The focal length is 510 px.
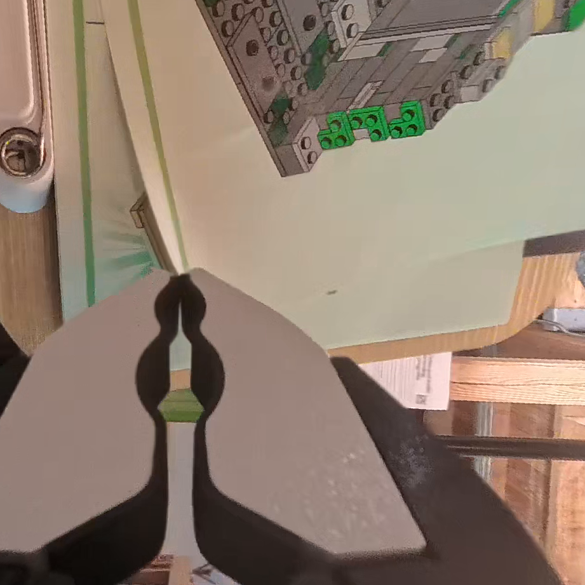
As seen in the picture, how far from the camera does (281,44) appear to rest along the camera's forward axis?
0.136m

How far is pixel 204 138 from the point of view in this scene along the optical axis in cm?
13.5

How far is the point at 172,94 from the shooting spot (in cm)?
12.7

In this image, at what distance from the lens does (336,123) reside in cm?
15.3

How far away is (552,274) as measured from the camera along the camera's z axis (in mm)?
242

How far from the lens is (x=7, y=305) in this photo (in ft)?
0.435

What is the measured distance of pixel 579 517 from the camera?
13.155 feet

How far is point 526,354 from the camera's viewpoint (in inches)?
151.46
